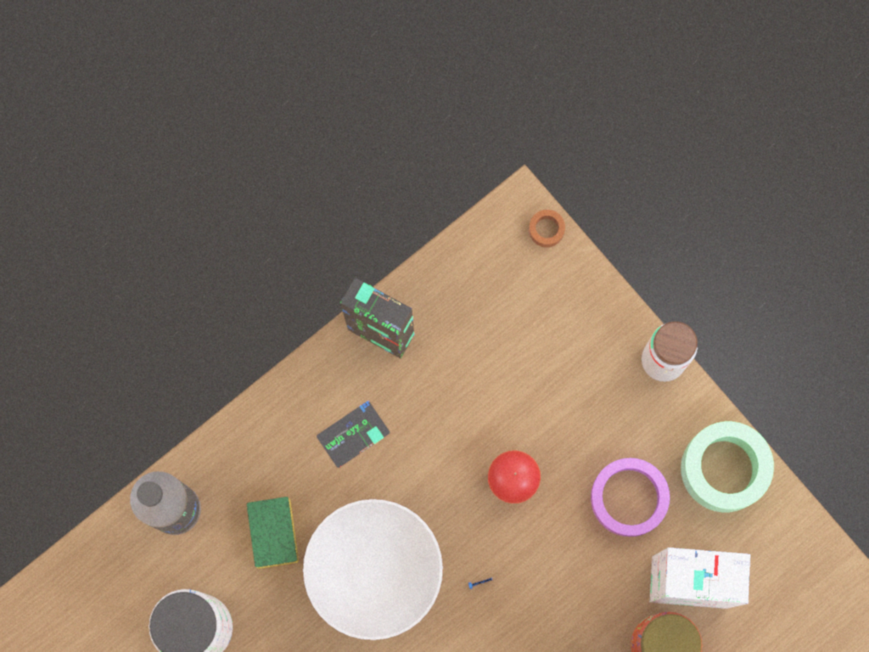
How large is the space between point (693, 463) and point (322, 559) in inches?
19.79

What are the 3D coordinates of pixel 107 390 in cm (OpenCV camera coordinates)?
(-61.9, 12.3, 335.3)

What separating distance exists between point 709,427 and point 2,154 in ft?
5.578

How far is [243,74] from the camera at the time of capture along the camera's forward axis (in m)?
3.472

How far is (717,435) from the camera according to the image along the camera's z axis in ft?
7.654

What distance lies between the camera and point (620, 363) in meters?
2.401

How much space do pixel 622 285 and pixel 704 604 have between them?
0.448m

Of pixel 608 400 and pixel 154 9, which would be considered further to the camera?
pixel 154 9

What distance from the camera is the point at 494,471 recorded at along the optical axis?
2.320m

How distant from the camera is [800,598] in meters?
2.339

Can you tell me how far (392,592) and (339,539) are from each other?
0.325 feet

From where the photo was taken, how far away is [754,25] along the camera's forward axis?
3485mm

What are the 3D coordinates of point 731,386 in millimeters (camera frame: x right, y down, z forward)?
(560, 115, 3348)

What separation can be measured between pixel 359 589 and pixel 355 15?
1.501 m

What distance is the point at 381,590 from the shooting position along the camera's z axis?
2.340m

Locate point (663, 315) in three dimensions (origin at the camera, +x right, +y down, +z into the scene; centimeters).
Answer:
(43.6, -2.0, 337.5)

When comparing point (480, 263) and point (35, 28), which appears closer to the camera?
point (480, 263)

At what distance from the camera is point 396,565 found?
234.6 cm

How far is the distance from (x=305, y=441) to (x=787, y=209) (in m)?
1.392

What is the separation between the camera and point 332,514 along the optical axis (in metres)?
2.304

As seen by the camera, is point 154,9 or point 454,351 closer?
point 454,351
